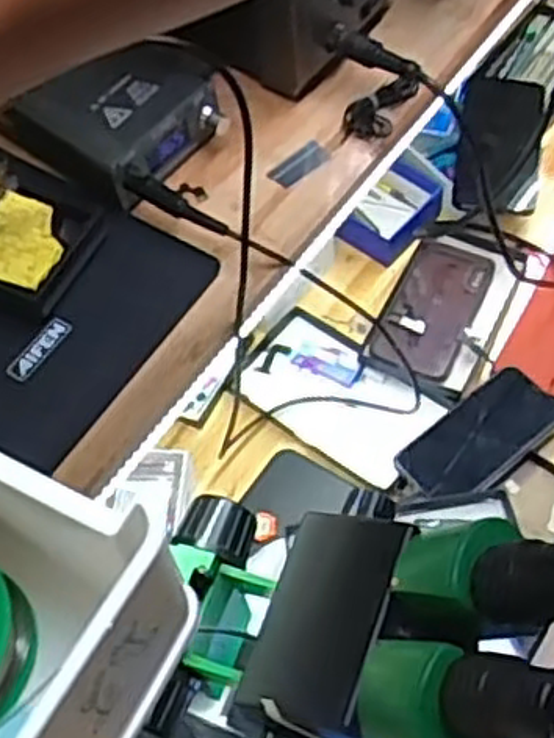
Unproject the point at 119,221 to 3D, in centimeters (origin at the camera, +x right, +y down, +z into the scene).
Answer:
(-9.1, -8.5, 57.3)

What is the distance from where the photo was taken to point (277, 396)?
0.852m

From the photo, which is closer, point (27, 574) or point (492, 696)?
point (27, 574)

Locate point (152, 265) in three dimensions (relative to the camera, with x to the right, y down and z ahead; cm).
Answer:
(-7.1, -5.9, 56.4)

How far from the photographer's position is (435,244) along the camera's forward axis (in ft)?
2.887

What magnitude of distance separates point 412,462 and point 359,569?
28.5 centimetres

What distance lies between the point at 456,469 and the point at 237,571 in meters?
0.242

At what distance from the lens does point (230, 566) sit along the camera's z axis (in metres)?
0.595

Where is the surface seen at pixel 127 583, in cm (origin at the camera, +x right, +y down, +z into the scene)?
(-3.4, 4.9, 22.1)

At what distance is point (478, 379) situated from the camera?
0.808 meters

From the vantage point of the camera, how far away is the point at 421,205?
0.904 m

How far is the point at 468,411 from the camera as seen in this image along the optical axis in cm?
79.1

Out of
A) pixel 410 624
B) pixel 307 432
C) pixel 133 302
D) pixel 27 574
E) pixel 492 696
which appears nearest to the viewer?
pixel 27 574

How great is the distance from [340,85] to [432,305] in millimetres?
288

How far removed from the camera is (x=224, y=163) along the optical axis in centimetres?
60.0

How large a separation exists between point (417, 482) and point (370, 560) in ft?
0.885

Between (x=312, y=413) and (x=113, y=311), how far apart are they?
12.06 inches

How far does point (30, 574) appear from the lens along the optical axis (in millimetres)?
293

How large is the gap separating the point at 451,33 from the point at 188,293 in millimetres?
244

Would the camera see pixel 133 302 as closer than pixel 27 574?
No

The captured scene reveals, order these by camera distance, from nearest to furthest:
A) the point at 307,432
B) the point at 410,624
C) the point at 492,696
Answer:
1. the point at 492,696
2. the point at 410,624
3. the point at 307,432

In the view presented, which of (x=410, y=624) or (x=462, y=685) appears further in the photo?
(x=410, y=624)

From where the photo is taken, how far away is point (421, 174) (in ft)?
2.985
